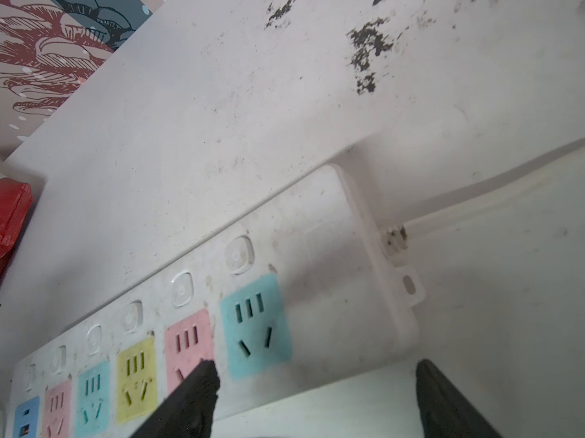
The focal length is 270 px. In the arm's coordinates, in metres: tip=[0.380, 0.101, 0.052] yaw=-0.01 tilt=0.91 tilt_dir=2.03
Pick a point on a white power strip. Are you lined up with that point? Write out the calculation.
White power strip: at (288, 300)
Where the gripper would land if lowered vertically: (322, 369)
Gap right in the picture ≈ -0.015 m
Gap up in the picture ≈ 0.023 m
Picture right, in the arm's axes = (cos(yaw), sin(yaw)) = (cos(-0.01), sin(-0.01)) = (1.000, -0.010)
Picture up, in the arm's axes = (-sin(yaw), cos(yaw)) = (0.010, 1.000)
Move = gap right × picture right + gap up × picture up = -0.015 × (1.000, -0.010) + 0.023 × (0.010, 1.000) = (-0.015, 0.023) m
Target = tip + move = (0.380, 0.101) + (-0.015, 0.023) = (0.365, 0.124) m
Length of the move = √((-0.015)² + 0.023²) = 0.027 m
Lined up (within 0.02 m)? 0.027 ≥ 0.02, so no
